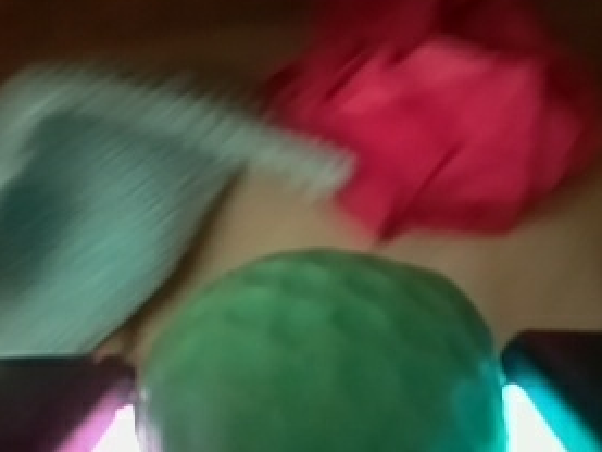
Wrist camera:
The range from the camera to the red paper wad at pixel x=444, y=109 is 9.6cm.
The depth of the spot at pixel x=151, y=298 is 13.9cm.
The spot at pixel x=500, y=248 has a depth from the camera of 13.4cm.
